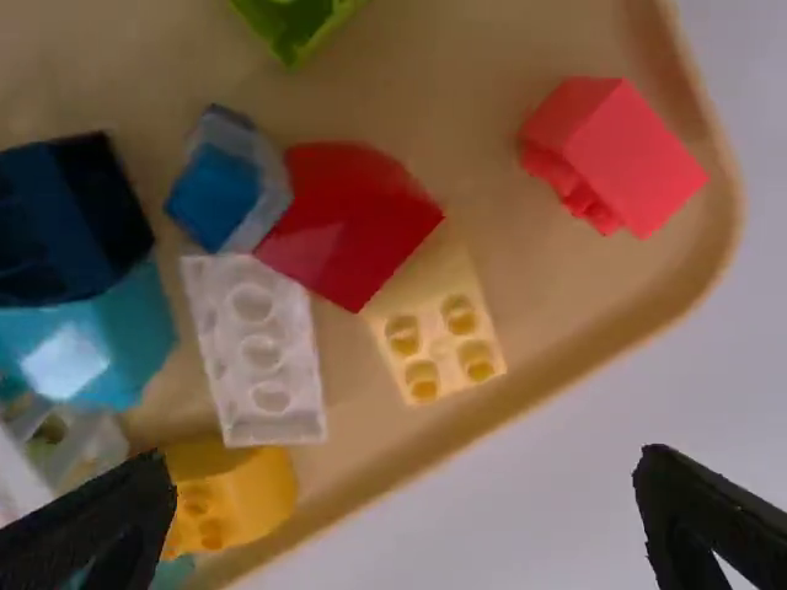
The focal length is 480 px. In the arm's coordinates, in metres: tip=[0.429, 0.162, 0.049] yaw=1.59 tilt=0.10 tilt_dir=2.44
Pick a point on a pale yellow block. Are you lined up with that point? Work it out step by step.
Pale yellow block: pixel (435, 338)
Spot straight below the gripper: (394, 353)
Gap right in the picture ≈ 0.012 m
Gap up in the picture ≈ 0.005 m
Picture right, in the arm's axes = (cos(yaw), sin(yaw)) = (cos(1.59), sin(1.59)) = (-0.019, 1.000)
Picture up, in the arm's axes = (-sin(yaw), cos(yaw)) = (-1.000, -0.019)
Move = gap right * picture right + gap up * picture up = 0.012 * (-0.019, 1.000) + 0.005 * (-1.000, -0.019) = (-0.005, 0.012) m
Target = tip + move = (0.429, 0.162) + (-0.005, 0.012) = (0.424, 0.174) m
Length of the move = sqrt((-0.005)^2 + 0.012^2) = 0.013 m
Lined up (within 0.02 m)? 0.013 < 0.02, so yes
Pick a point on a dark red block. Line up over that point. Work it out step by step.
Dark red block: pixel (351, 228)
Spot straight below the gripper: (394, 353)
Gap right in the picture ≈ -0.010 m
Gap up in the picture ≈ 0.042 m
Picture right, in the arm's axes = (cos(yaw), sin(yaw)) = (cos(1.59), sin(1.59)) = (-0.019, 1.000)
Picture up, in the arm's axes = (-sin(yaw), cos(yaw)) = (-1.000, -0.019)
Move = gap right * picture right + gap up * picture up = -0.010 * (-0.019, 1.000) + 0.042 * (-1.000, -0.019) = (-0.042, -0.011) m
Target = tip + move = (0.429, 0.162) + (-0.042, -0.011) = (0.387, 0.151) m
Length of the move = sqrt((-0.042)^2 + (-0.011)^2) = 0.043 m
Lined up before the move (within 0.02 m)? 0.043 >= 0.02, so no
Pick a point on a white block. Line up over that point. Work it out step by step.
White block: pixel (255, 357)
Spot straight below the gripper: (394, 353)
Gap right in the picture ≈ -0.041 m
Gap up in the picture ≈ -0.002 m
Picture right, in the arm's axes = (cos(yaw), sin(yaw)) = (cos(1.59), sin(1.59)) = (-0.019, 1.000)
Picture up, in the arm's axes = (-sin(yaw), cos(yaw)) = (-1.000, -0.019)
Move = gap right * picture right + gap up * picture up = -0.041 * (-0.019, 1.000) + (-0.002) * (-1.000, -0.019) = (0.003, -0.041) m
Target = tip + move = (0.429, 0.162) + (0.003, -0.041) = (0.432, 0.121) m
Length of the move = sqrt(0.003^2 + (-0.041)^2) = 0.041 m
Lined up before the move (within 0.02 m)? 0.041 >= 0.02, so no
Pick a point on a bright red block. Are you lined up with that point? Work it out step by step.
Bright red block: pixel (626, 153)
Spot straight below the gripper: (394, 353)
Gap right in the picture ≈ 0.053 m
Gap up in the picture ≈ 0.058 m
Picture right, in the arm's axes = (cos(yaw), sin(yaw)) = (cos(1.59), sin(1.59)) = (-0.019, 1.000)
Picture up, in the arm's axes = (-sin(yaw), cos(yaw)) = (-1.000, -0.019)
Move = gap right * picture right + gap up * picture up = 0.053 * (-0.019, 1.000) + 0.058 * (-1.000, -0.019) = (-0.059, 0.052) m
Target = tip + move = (0.429, 0.162) + (-0.059, 0.052) = (0.370, 0.214) m
Length of the move = sqrt((-0.059)^2 + 0.052^2) = 0.079 m
Lined up (within 0.02 m)? 0.079 >= 0.02, so no
